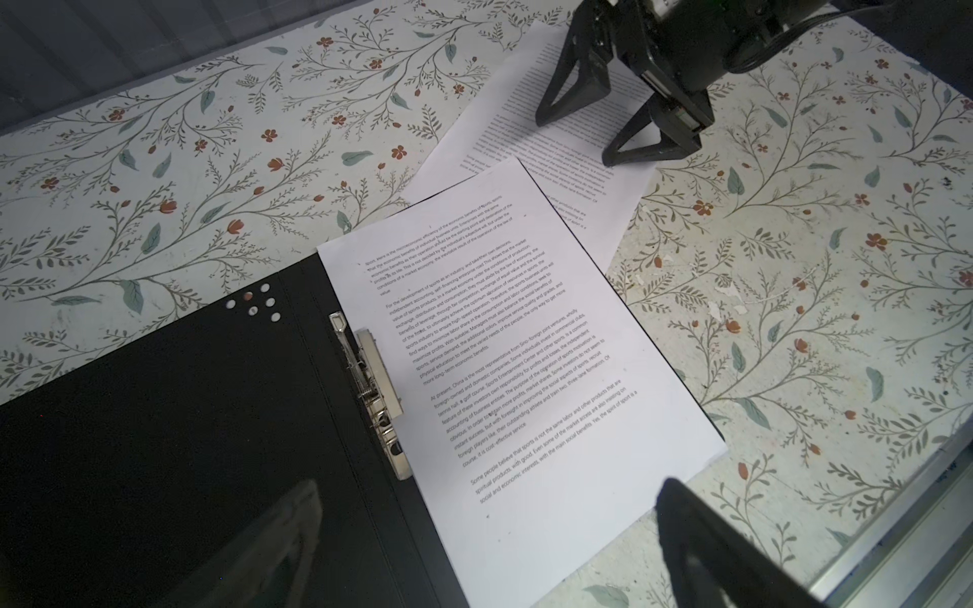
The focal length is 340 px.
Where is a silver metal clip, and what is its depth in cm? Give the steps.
Position in the image: (373, 385)
Opposite edges: (342, 313), (410, 476)
Size in pixels = sqrt((410 - 342)^2 + (476 - 313)^2) = 177 px
Real size: about 13.1 cm
Distance from the camera = focal length * real size / size in pixels = 340 * 13.1 / 177 = 25.2 cm
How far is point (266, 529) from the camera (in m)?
0.074
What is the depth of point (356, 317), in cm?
28.9
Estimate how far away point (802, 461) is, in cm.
25.9
